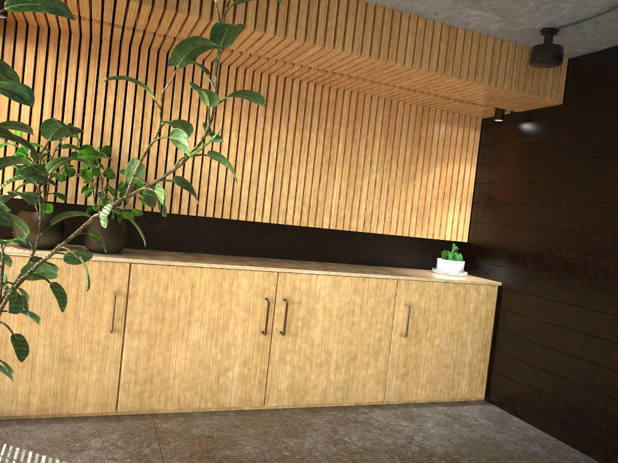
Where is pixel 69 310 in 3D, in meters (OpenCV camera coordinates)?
(-1.83, 0.60, 4.08)

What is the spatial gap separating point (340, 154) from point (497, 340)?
2.54 meters

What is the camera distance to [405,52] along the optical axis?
4.42 meters

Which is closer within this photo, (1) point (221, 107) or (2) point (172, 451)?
(2) point (172, 451)

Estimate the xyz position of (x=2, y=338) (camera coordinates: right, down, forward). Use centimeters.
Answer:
(-225, 79, 393)

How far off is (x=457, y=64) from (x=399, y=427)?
3.19 metres

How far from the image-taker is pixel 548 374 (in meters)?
4.95

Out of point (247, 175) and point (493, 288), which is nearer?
point (247, 175)

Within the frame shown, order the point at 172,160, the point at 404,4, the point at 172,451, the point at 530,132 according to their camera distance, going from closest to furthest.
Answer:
1. the point at 172,451
2. the point at 404,4
3. the point at 172,160
4. the point at 530,132

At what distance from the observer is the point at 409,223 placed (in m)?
5.89

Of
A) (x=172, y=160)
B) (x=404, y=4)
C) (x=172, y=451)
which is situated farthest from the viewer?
(x=172, y=160)

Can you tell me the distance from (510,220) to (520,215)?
0.46 ft

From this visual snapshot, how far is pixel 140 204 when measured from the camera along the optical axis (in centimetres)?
480

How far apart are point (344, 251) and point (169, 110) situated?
232cm

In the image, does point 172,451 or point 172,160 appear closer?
point 172,451

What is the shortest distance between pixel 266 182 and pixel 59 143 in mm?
1866

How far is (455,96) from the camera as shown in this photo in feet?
17.1

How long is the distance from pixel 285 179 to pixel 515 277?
2.53 m

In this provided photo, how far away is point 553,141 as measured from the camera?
514 cm

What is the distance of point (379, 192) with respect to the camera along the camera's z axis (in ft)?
18.7

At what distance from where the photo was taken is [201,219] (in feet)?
17.1

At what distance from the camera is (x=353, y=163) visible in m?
5.55

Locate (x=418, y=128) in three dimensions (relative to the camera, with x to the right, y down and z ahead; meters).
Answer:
(1.19, -1.12, 5.81)
